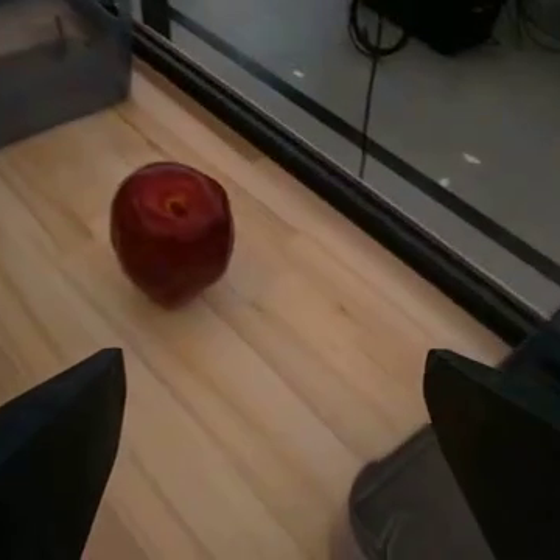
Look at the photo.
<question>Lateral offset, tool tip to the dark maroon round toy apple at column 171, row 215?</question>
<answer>left: 4.3 cm</answer>
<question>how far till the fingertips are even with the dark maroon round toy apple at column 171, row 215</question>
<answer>16.9 cm</answer>
